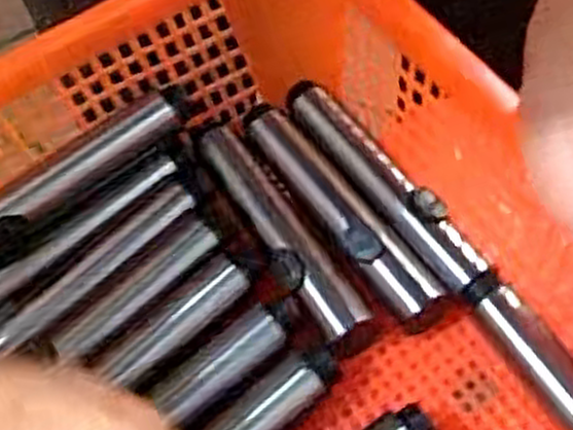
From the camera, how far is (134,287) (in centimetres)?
39.6

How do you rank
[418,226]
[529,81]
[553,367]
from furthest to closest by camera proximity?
[418,226] → [553,367] → [529,81]

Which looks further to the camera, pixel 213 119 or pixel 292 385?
pixel 213 119

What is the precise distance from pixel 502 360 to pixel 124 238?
0.610 feet

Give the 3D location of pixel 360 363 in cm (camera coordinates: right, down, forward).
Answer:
(3.4, 6.8, 38.0)

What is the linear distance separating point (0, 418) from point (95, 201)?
0.171 m

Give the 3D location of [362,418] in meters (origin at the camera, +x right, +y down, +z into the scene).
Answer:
(0.034, 0.089, 0.365)

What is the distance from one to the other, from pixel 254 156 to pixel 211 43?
62 millimetres

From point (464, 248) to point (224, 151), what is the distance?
0.136m

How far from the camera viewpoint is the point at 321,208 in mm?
406

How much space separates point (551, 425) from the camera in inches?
13.59

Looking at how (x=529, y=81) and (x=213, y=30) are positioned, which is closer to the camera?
(x=529, y=81)

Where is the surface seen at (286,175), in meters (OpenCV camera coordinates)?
(0.001, -0.020, 0.423)

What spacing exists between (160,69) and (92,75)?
0.114ft

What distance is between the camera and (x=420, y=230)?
1.273ft

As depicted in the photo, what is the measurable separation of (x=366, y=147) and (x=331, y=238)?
0.177 ft

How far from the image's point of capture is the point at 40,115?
16.28 inches

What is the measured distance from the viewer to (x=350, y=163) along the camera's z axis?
0.418 metres

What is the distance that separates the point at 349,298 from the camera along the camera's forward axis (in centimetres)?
37.1

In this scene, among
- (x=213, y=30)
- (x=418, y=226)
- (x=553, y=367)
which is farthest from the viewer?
(x=213, y=30)

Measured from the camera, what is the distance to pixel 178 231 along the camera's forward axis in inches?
15.75

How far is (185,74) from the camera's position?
439mm

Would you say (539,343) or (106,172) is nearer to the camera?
(539,343)
